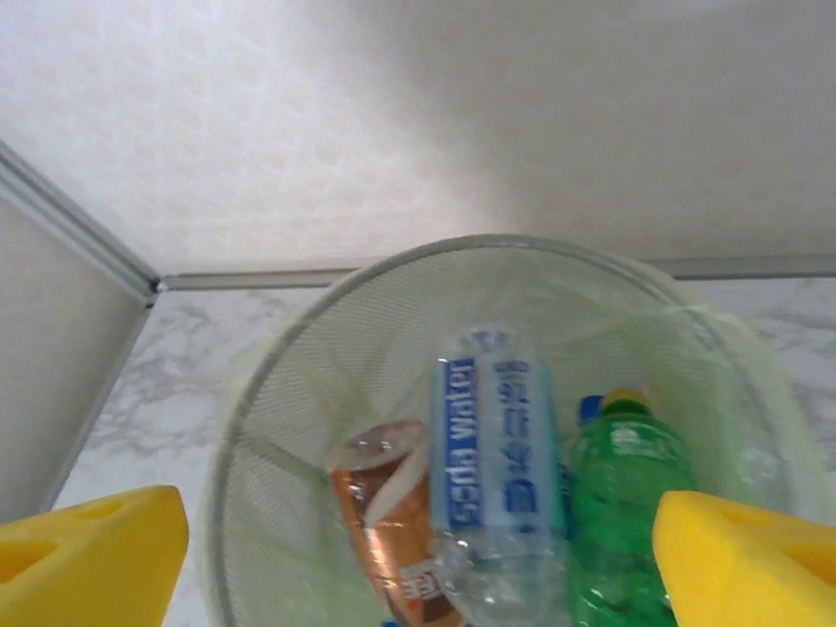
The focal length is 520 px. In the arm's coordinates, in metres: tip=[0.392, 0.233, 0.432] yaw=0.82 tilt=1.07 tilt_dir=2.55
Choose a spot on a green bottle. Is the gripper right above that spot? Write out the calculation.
Green bottle: pixel (631, 457)
Where the gripper would land: (524, 609)
Error right in the picture ≈ 0.055 m
Error up in the picture ≈ 0.062 m
Picture right, in the arm's axes = (cos(yaw), sin(yaw)) = (cos(0.82), sin(0.82)) = (0.682, 0.731)
Picture up, in the arm's axes = (-sin(yaw), cos(yaw)) = (-0.731, 0.682)
Move = error right × picture right + error up × picture up = 0.055 × (0.682, 0.731) + 0.062 × (-0.731, 0.682) = (-0.008, 0.082) m
Target = tip + move = (0.392, 0.233) + (-0.008, 0.082) = (0.384, 0.315) m
Length of the move = √((-0.008)² + 0.082²) = 0.082 m
Lined up (within 0.02 m)? 0.082 ≥ 0.02, so no
